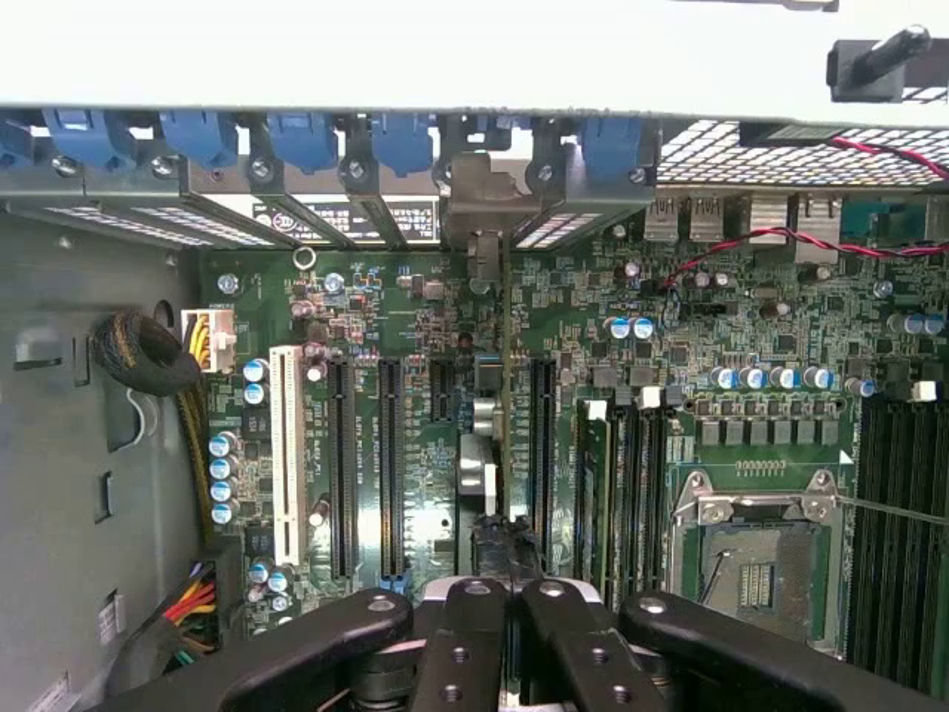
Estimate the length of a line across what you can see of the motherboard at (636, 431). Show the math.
Real size ≈ 29.7 cm
Edges: (210, 395), (915, 456)
Size in the image = √((915 − 210)² + (456 − 395)²) = 708 px
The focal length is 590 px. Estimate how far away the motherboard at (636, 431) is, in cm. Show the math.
Depth = focal length × real size / size in the image = 590 × 29.7 / 708 = 24.8 cm
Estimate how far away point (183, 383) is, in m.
0.186
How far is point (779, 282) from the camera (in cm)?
24.2
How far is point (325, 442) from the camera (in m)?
0.238
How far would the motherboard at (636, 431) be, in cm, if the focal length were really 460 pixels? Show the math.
Depth = focal length × real size / size in the image = 460 × 29.7 / 708 = 19.3 cm
